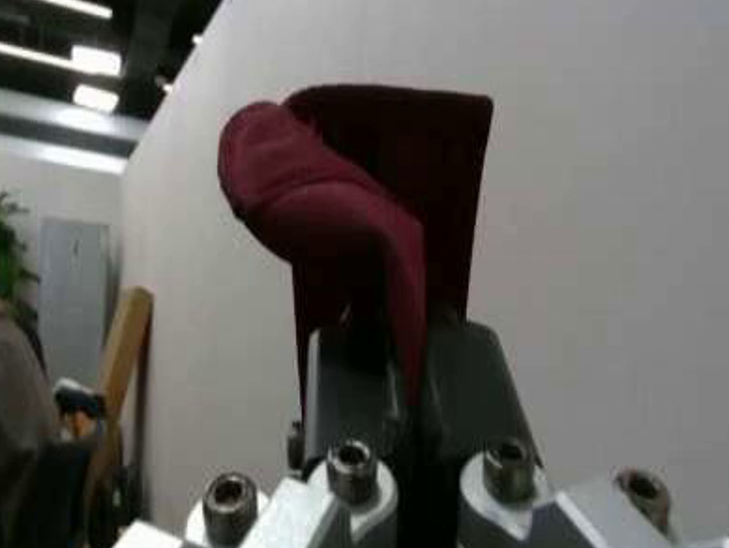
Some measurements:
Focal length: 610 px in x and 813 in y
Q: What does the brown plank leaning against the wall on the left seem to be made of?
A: Wood
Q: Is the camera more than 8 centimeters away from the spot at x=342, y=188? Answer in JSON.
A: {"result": true}
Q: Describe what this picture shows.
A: A robot gripper with dark fingers holds up a piece of dark red fabric in front of a plain pale wall, with part of a room visible on the left.
